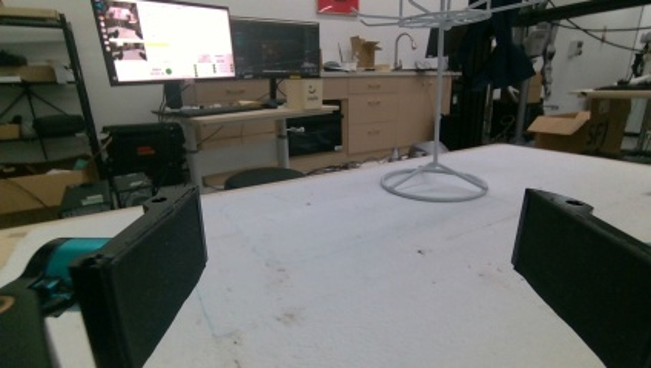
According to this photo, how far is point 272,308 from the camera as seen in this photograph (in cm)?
21.2

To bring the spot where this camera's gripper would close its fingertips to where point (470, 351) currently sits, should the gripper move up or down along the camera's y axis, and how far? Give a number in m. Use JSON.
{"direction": "down", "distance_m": 0.081}

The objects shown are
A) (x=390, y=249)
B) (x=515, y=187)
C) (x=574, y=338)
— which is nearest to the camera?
(x=574, y=338)

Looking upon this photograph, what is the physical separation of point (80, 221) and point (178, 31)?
1465 mm

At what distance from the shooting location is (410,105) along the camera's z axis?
10.631 feet

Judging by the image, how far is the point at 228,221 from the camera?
347mm

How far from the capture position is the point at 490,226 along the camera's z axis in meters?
0.32

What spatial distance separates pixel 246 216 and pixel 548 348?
0.913 feet

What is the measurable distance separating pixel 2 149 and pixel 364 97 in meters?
2.78

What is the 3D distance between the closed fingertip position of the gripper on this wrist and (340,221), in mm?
228

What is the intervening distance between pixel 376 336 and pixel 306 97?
158.9 centimetres

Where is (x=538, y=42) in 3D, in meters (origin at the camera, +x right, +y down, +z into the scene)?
(1.785, -1.196, 2.783)

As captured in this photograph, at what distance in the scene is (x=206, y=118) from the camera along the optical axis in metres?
1.38

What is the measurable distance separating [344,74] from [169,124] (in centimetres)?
145.2

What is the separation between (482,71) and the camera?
417mm

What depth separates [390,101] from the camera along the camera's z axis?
3.14 meters

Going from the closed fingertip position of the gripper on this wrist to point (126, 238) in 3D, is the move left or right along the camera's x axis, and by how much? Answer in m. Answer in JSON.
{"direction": "left", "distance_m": 0.049}

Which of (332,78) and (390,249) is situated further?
(332,78)

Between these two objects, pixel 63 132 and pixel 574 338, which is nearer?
pixel 574 338

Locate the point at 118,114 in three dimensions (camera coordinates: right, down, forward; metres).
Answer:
(-1.671, -0.564, 2.673)

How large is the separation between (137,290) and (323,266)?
0.669ft

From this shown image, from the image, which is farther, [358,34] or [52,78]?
[358,34]

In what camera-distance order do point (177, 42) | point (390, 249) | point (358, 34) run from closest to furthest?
1. point (390, 249)
2. point (177, 42)
3. point (358, 34)

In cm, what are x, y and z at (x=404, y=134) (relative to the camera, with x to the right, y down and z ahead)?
(77.7, -49.4, 330.1)

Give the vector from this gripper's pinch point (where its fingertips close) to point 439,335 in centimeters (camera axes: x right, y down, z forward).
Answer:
(5.4, 7.7, 7.2)

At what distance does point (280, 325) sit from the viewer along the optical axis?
19.7 centimetres

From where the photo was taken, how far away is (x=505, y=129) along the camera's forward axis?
11.045 ft
